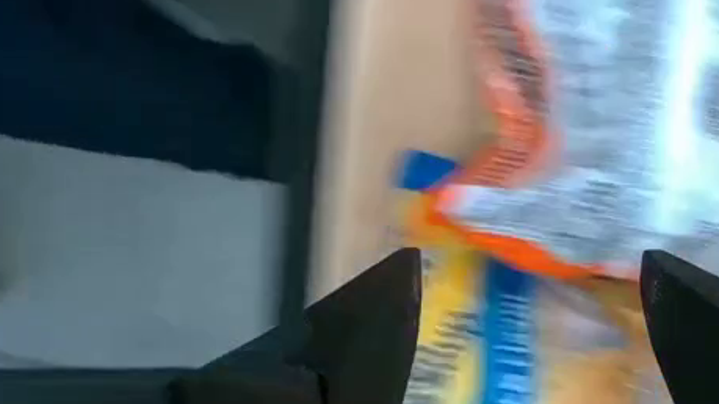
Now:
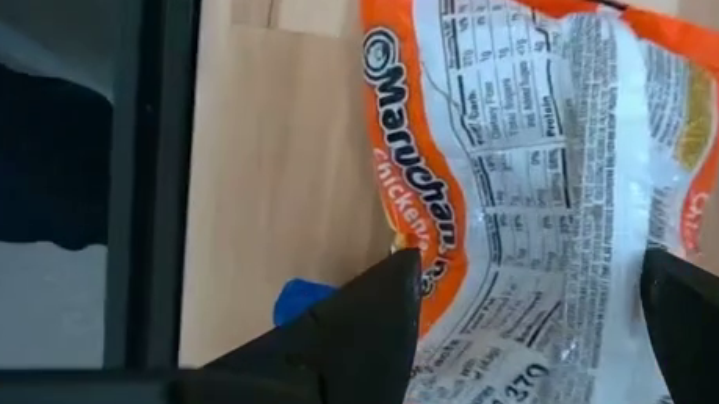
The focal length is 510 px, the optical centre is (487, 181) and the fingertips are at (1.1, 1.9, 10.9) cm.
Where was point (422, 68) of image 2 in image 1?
out of view
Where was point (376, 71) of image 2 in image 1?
out of view
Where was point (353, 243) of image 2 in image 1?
[461, 118]
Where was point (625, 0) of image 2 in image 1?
out of view
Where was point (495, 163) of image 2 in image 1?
[582, 44]
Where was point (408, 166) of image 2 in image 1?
[506, 52]
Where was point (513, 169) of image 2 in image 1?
[594, 51]
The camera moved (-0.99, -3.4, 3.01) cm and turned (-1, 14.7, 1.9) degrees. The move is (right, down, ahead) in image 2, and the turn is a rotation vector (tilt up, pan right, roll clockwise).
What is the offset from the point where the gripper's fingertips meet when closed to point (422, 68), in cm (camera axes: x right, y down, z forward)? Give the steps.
Same point in image 1: out of view, so can't triangulate
Depth by eye ≈ 12.5 cm
Right of the camera = (x - centre x) × depth / focal length = (422 - 487) × 12.5 / 510 = -1.6 cm
Down from the camera = (y - centre y) × depth / focal length = (68 - 181) × 12.5 / 510 = -2.8 cm
From the fingertips = (right, down, depth) - fingertips = (-1.6, -2.8, 12.5) - (1.1, 1.9, 10.9) = (-2.7, -4.7, 1.6) cm
Would the fingertips close on that exact spot? no
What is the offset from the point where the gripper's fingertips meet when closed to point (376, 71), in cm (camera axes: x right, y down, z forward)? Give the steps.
Same point in image 1: out of view, so can't triangulate
Depth by eye ≈ 12.8 cm
Right of the camera = (x - centre x) × depth / focal length = (376 - 487) × 12.8 / 510 = -2.8 cm
Down from the camera = (y - centre y) × depth / focal length = (71 - 181) × 12.8 / 510 = -2.8 cm
From the fingertips = (right, down, depth) - fingertips = (-2.8, -2.8, 12.8) - (1.1, 1.9, 10.9) = (-3.9, -4.7, 1.9) cm
Would the fingertips close on that exact spot? no
